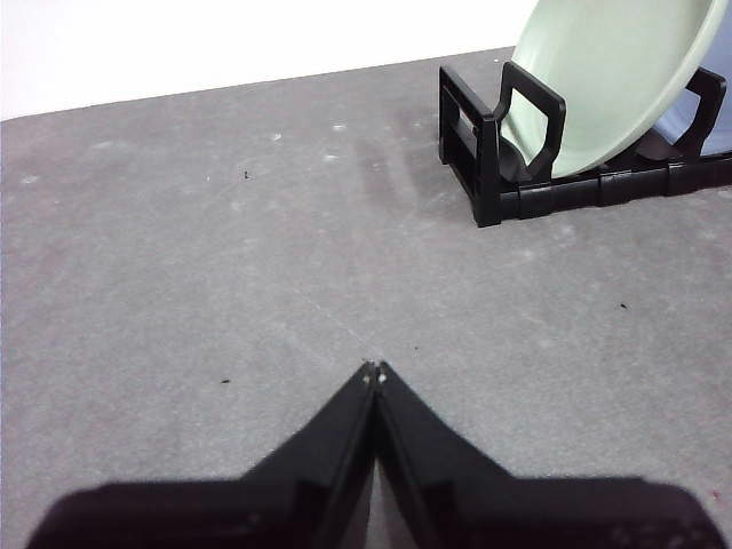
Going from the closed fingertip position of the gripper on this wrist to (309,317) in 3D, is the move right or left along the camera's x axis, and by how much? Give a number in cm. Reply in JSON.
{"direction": "left", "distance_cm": 3.8}

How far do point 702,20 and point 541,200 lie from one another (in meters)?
0.133

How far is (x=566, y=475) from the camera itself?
0.210 metres

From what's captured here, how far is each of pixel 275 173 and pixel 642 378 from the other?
0.331m

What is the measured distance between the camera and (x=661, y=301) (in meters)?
0.285

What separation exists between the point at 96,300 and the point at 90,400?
8.9 cm

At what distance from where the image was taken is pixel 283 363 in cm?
27.4

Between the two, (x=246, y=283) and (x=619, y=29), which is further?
(x=619, y=29)

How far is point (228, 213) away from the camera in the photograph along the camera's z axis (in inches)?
16.04

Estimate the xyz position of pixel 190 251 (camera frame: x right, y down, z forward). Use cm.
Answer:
(-13.1, -1.7, 36.9)

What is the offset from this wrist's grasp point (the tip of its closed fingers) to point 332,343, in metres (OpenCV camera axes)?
(-0.023, 0.010, 0.150)

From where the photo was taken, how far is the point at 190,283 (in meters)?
0.339

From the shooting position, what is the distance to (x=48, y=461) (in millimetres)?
239

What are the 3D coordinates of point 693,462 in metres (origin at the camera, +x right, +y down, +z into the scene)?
(0.128, 0.075, 0.209)

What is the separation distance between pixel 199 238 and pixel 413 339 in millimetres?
191

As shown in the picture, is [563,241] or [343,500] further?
[563,241]

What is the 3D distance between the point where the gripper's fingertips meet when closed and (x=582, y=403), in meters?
0.145

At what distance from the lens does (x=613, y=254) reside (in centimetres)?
32.2

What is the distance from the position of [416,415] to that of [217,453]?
16.5 cm

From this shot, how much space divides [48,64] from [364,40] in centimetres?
38.7

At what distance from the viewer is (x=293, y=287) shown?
325 millimetres

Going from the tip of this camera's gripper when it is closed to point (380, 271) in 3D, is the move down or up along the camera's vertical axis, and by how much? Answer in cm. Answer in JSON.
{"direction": "up", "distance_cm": 2.9}

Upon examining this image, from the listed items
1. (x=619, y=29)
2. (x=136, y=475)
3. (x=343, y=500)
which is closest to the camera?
(x=343, y=500)

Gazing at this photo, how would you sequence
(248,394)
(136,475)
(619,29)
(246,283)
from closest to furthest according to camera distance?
1. (136,475)
2. (248,394)
3. (246,283)
4. (619,29)

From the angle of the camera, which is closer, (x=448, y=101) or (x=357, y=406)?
(x=357, y=406)

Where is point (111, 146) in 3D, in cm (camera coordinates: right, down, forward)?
(-27.4, -13.4, 54.4)

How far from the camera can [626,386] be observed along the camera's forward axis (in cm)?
24.3
